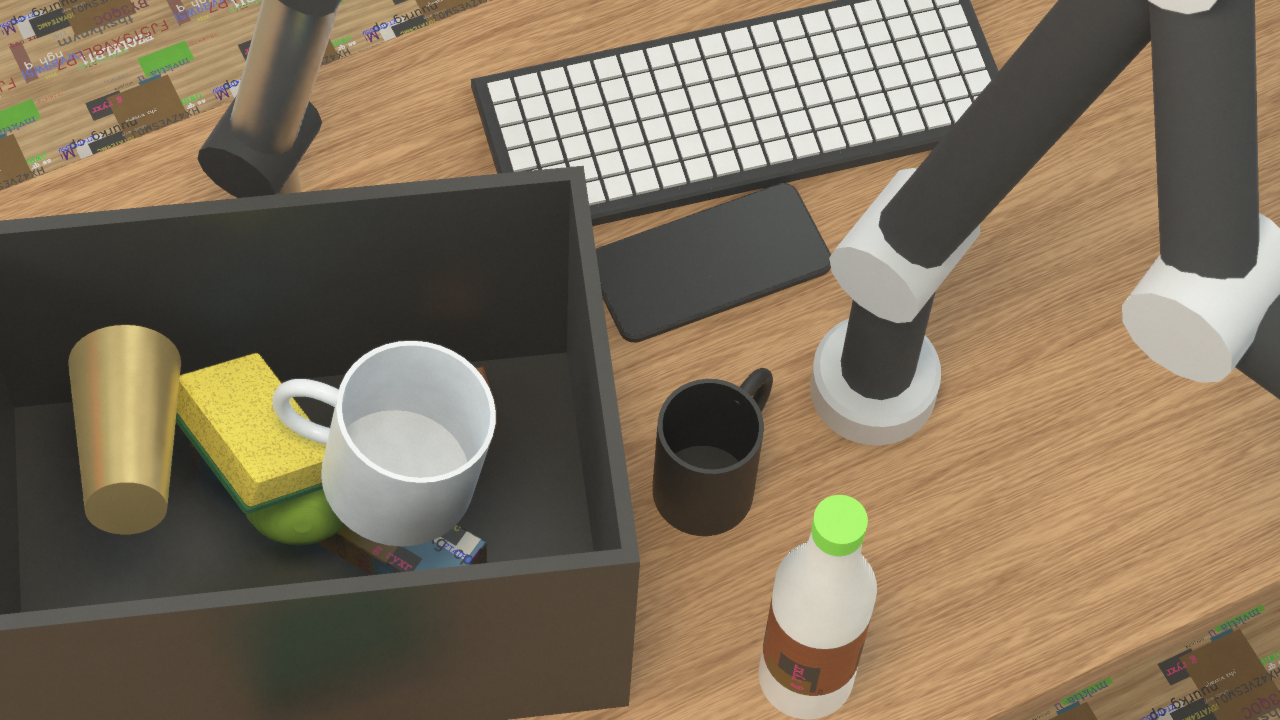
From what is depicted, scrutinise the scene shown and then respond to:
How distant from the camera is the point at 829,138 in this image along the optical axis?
1966mm

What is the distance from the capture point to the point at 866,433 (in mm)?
1857

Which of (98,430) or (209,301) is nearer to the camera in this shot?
(98,430)

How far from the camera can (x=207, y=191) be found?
1.950m

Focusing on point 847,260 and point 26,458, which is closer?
point 847,260

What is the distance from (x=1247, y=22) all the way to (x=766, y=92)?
66.9 cm

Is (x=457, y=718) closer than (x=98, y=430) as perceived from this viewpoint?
No

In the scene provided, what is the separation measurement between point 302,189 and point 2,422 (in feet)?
0.907

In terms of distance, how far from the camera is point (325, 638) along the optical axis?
64.09 inches

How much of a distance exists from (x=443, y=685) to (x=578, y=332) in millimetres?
232

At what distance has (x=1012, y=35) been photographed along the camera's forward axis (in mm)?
2032

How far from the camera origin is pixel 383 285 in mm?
1788

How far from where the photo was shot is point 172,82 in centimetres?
283.4

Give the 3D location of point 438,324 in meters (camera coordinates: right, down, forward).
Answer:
(-0.129, -0.023, 1.841)

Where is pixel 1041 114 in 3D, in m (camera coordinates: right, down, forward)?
(0.209, -0.128, 1.490)

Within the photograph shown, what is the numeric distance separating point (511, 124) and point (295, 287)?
0.842 ft

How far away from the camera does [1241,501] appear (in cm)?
186.5

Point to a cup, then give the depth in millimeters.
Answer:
[125,424], 1628 millimeters

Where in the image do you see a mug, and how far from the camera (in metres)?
(709, 441), 1.861 metres
